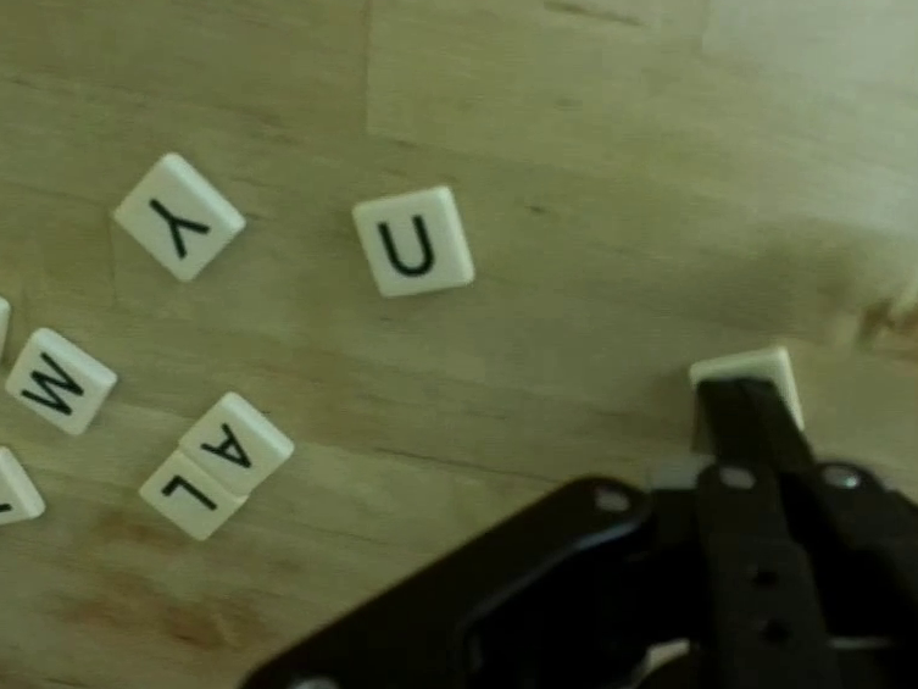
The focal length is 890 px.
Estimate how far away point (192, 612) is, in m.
0.225
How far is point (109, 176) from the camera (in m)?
0.174
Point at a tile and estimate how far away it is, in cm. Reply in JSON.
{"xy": [409, 223], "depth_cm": 16.5}
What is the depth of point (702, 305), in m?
0.168
